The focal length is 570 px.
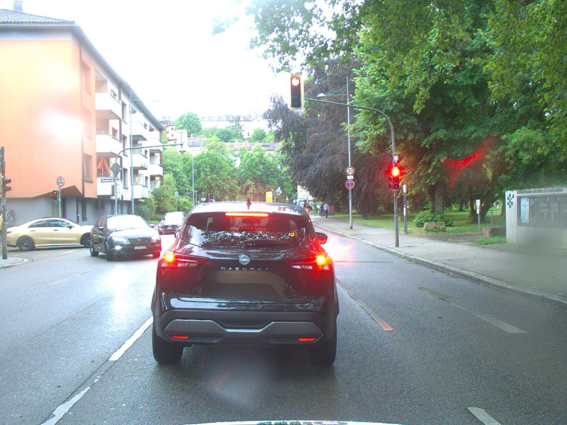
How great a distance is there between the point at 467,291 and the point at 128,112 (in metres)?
44.7

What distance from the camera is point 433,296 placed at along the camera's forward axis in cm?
1063

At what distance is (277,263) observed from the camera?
5.11m

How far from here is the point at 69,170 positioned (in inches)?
1304

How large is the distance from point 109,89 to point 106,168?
744 centimetres

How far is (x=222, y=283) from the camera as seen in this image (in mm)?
5102

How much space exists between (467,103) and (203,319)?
97.2ft

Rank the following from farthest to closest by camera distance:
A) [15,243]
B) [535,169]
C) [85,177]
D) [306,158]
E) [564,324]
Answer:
[306,158] → [85,177] → [535,169] → [15,243] → [564,324]

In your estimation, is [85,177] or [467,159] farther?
[85,177]

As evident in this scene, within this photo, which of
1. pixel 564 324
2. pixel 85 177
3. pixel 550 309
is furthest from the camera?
pixel 85 177

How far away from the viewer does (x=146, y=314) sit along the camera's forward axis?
27.7 feet

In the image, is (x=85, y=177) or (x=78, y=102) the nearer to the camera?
(x=78, y=102)

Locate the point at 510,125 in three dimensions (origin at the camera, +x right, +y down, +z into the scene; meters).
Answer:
(12.67, -4.62, 32.18)

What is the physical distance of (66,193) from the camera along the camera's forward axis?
33.9 m

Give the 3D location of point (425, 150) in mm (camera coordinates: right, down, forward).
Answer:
(8724, -3641, 35462)

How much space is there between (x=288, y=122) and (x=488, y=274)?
1993 inches

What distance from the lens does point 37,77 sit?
3291 cm

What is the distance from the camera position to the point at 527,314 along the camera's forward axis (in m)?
8.83

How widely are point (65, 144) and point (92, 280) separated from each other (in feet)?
72.5

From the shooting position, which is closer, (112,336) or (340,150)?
(112,336)

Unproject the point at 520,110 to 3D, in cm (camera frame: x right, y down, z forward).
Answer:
(1176, -485, 2862)

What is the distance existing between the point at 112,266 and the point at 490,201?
27353 millimetres

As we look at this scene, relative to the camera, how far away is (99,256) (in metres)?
20.9
